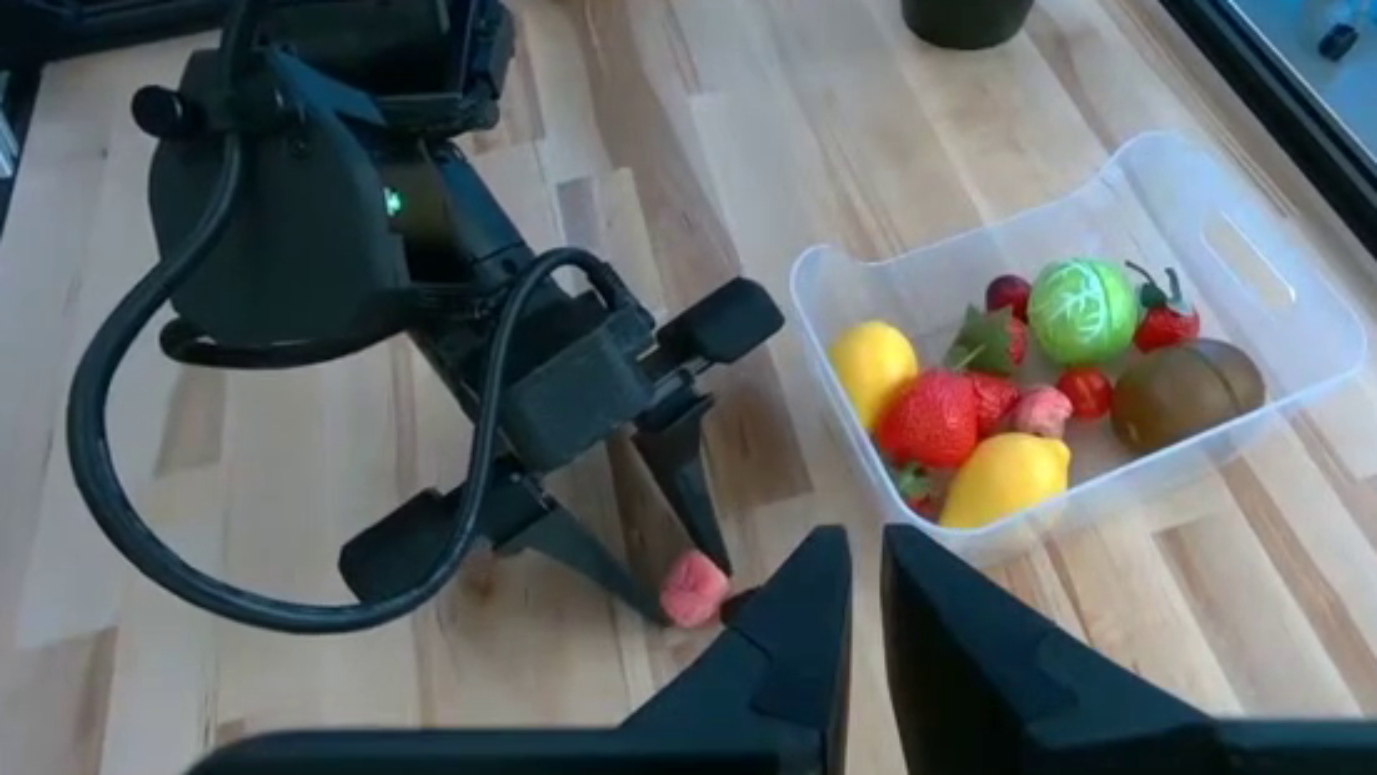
- Distance, the strawberry seen at (x=925, y=431) to the green round produce seen at (x=1083, y=301)?
- Around 9.4 cm
- Teleop here, how wide is the strawberry seen at (x=925, y=431) so I can set the jaws?
- Around 4.2 cm
- Can you estimate how wide the green round produce actually is?
- Around 4.7 cm
